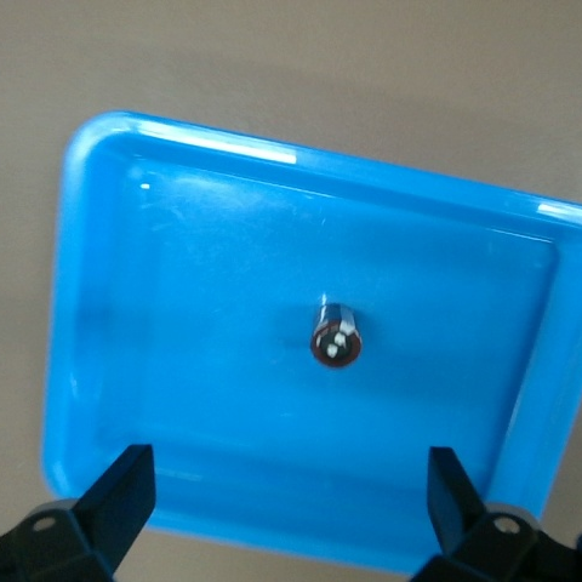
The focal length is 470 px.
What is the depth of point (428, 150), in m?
0.289
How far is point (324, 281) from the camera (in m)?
0.306
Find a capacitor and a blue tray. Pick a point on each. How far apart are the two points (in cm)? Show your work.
Capacitor: at (335, 335), depth ≈ 27.1 cm
Blue tray: at (109, 244), depth ≈ 29.6 cm
Offset across the image ≈ 15.2 cm
Depth offset = 29.6 − 27.1 = 2.5 cm
Straight-line distance = √(offset across the image² + depth offset²) = √(15.2² + 2.5²) = 15.4 cm
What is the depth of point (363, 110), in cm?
28.4
